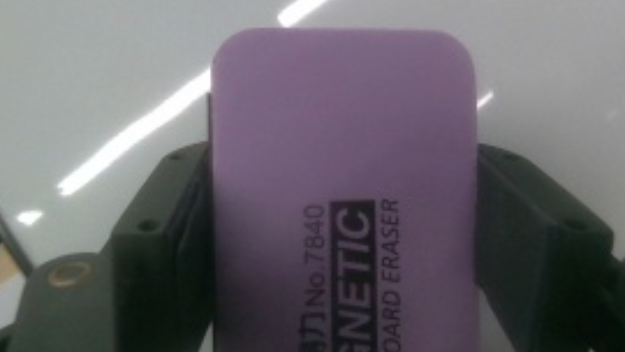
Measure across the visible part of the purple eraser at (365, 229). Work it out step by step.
Physical size ≈ 4.5 cm
Edges: (215, 232), (472, 227)
Size in pixels = sqrt((472 - 215)^2 + (232 - 227)^2) = 257 px
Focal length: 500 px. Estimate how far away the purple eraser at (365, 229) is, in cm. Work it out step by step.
Distance from the camera = focal length * physical size / size in pixels = 500 * 4.5 / 257 = 8.8 cm
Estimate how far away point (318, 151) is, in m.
0.087
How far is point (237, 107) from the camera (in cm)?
8.7
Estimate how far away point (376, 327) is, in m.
0.085
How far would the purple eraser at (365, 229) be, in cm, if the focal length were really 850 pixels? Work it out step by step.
Distance from the camera = focal length * physical size / size in pixels = 850 * 4.5 / 257 = 14.9 cm
